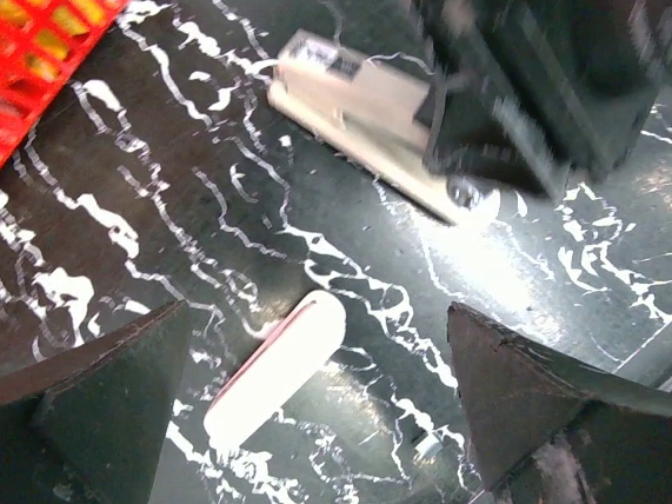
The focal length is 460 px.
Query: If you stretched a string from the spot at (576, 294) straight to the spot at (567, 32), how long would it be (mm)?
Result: 208 mm
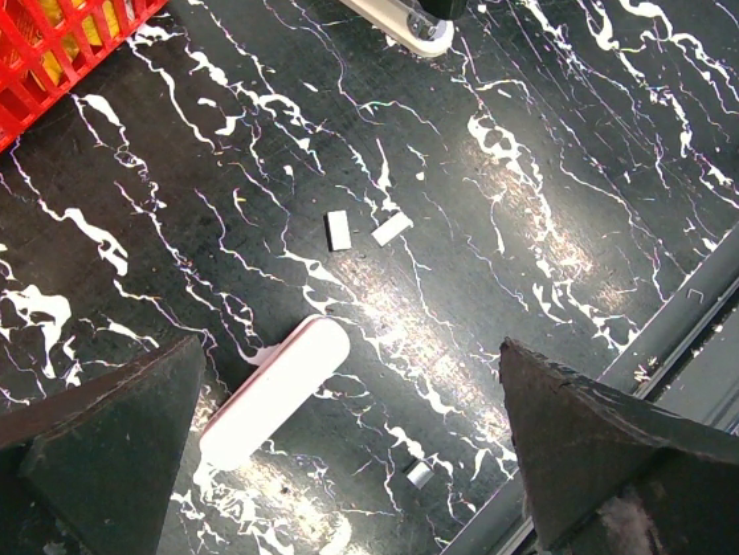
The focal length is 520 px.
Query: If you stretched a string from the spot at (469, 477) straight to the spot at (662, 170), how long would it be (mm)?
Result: 275 mm
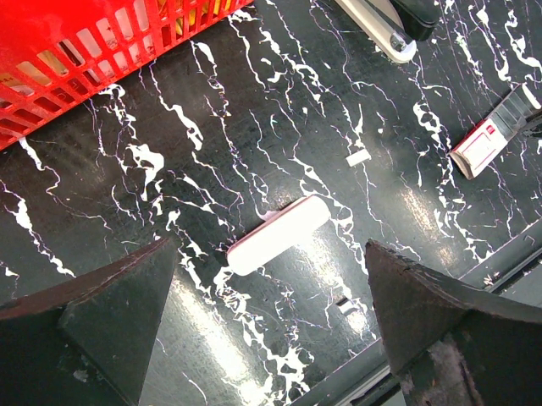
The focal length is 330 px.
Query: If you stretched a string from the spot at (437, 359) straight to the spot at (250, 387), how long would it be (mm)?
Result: 296 mm
